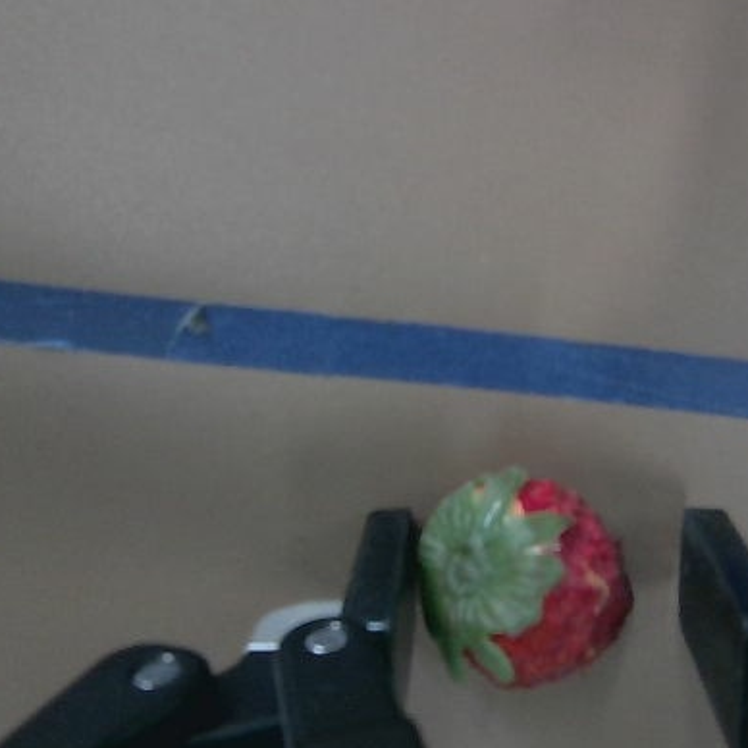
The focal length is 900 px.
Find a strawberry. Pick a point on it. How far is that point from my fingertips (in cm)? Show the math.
Where the fingertips would meet: at (548, 570), depth ≈ 15.9 cm
Strawberry: at (527, 590), depth ≈ 12.4 cm
Ahead = object depth - fingertip depth = 12.4 - 15.9 = -3.5 cm
Right of the fingertips ≈ -0.5 cm
Down from the fingertips ≈ -0.6 cm
Distance = sqrt(ahead^2 + right^2 + down^2) = sqrt((-3.5)^2 + (-0.5)^2 + (-0.6)^2) = 3.6 cm
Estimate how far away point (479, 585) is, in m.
0.127
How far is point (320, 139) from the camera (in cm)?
13.3
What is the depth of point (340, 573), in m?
0.153
